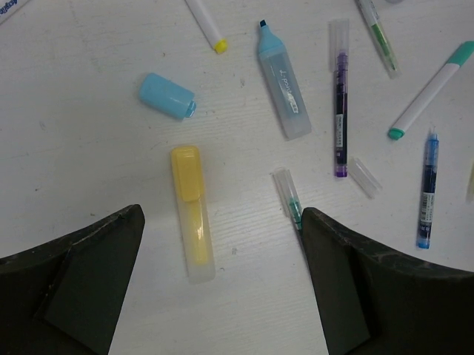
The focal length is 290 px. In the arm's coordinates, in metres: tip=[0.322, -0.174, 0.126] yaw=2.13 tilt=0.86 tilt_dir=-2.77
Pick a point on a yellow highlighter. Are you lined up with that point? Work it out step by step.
Yellow highlighter: pixel (185, 157)
Where the gripper would land if it went straight down: (202, 195)
Gap right in the image ≈ -0.015 m
Gap up in the image ≈ 0.031 m
Image right, in the arm's axes = (cos(yaw), sin(yaw)) = (cos(2.13), sin(2.13)) = (-0.531, 0.848)
Image up, in the arm's axes = (-sin(yaw), cos(yaw)) = (-0.848, -0.531)
Move = gap right × image right + gap up × image up = -0.015 × (-0.531, 0.848) + 0.031 × (-0.848, -0.531) = (-0.018, -0.029) m
Goal = tip + move = (0.322, -0.174) + (-0.018, -0.029) = (0.304, -0.203) m
Length of the move = √((-0.018)² + (-0.029)²) = 0.034 m
Lined up (within 0.02 m)? 0.034 ≥ 0.02, so no
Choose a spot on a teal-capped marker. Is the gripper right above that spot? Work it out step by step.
Teal-capped marker: pixel (460, 57)
Where the gripper would land if it went straight down: (202, 195)
Gap right in the image ≈ 0.250 m
Gap up in the image ≈ 0.130 m
Image right, in the arm's axes = (cos(yaw), sin(yaw)) = (cos(2.13), sin(2.13)) = (-0.531, 0.848)
Image up, in the arm's axes = (-sin(yaw), cos(yaw)) = (-0.848, -0.531)
Move = gap right × image right + gap up × image up = 0.250 × (-0.531, 0.848) + 0.130 × (-0.848, -0.531) = (-0.243, 0.143) m
Goal = tip + move = (0.322, -0.174) + (-0.243, 0.143) = (0.079, -0.031) m
Length of the move = √((-0.243)² + 0.143²) = 0.282 m
Lined up (within 0.02 m)? 0.282 ≥ 0.02, so no
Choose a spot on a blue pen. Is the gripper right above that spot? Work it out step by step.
Blue pen: pixel (430, 170)
Where the gripper would land if it went straight down: (202, 195)
Gap right in the image ≈ 0.226 m
Gap up in the image ≈ 0.020 m
Image right, in the arm's axes = (cos(yaw), sin(yaw)) = (cos(2.13), sin(2.13)) = (-0.531, 0.848)
Image up, in the arm's axes = (-sin(yaw), cos(yaw)) = (-0.848, -0.531)
Move = gap right × image right + gap up × image up = 0.226 × (-0.531, 0.848) + 0.020 × (-0.848, -0.531) = (-0.137, 0.181) m
Goal = tip + move = (0.322, -0.174) + (-0.137, 0.181) = (0.185, 0.007) m
Length of the move = √((-0.137)² + 0.181²) = 0.227 m
Lined up (within 0.02 m)? 0.227 ≥ 0.02, so no
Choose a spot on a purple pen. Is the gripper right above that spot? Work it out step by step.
Purple pen: pixel (339, 26)
Where the gripper would land if it went straight down: (202, 195)
Gap right in the image ≈ 0.125 m
Gap up in the image ≈ 0.152 m
Image right, in the arm's axes = (cos(yaw), sin(yaw)) = (cos(2.13), sin(2.13)) = (-0.531, 0.848)
Image up, in the arm's axes = (-sin(yaw), cos(yaw)) = (-0.848, -0.531)
Move = gap right × image right + gap up × image up = 0.125 × (-0.531, 0.848) + 0.152 × (-0.848, -0.531) = (-0.195, 0.025) m
Goal = tip + move = (0.322, -0.174) + (-0.195, 0.025) = (0.127, -0.149) m
Length of the move = √((-0.195)² + 0.025²) = 0.197 m
Lined up (within 0.02 m)? 0.197 ≥ 0.02, so no
